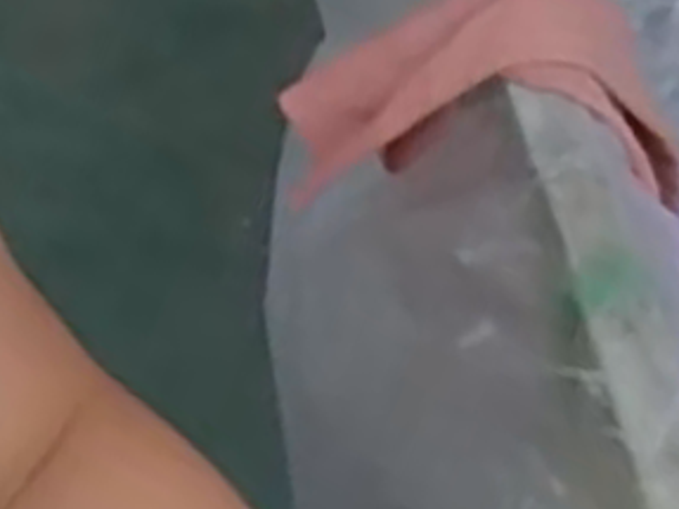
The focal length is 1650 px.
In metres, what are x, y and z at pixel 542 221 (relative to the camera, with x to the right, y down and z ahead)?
(0.062, -0.010, 0.501)

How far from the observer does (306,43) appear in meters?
1.521

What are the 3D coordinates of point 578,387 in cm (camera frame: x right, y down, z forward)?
(6.8, 3.8, 46.7)

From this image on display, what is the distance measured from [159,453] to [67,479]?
0.026 metres

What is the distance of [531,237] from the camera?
50.4 cm

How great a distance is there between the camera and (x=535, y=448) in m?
0.477

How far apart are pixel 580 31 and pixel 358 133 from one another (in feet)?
0.291

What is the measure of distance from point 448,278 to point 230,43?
1025 millimetres

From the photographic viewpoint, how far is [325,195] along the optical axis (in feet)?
2.016

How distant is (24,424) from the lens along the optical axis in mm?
389

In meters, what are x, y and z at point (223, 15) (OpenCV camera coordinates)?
(-0.108, -0.223, 1.541)

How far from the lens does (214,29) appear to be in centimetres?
153.6

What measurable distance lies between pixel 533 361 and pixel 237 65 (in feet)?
3.469

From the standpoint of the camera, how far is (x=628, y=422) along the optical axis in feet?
1.468

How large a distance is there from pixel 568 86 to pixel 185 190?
98.6 centimetres

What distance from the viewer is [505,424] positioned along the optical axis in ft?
1.613

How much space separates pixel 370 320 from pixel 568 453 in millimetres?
128

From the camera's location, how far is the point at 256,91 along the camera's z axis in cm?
149.9
